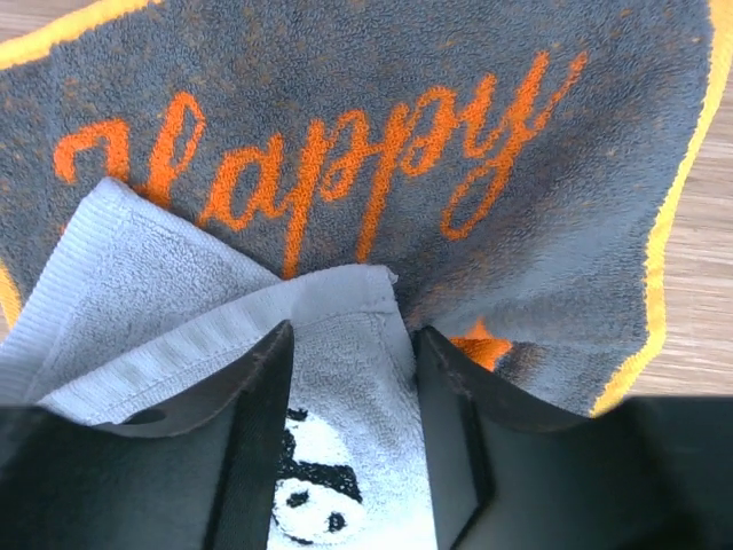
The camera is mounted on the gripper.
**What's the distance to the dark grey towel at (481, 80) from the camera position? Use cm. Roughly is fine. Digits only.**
13

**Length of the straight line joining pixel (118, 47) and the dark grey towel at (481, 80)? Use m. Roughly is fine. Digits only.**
0.11

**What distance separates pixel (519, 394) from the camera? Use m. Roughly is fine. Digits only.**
0.09

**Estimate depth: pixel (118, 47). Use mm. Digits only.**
133

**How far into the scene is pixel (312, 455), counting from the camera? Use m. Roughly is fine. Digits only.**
0.15

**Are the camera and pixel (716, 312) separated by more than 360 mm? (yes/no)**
no

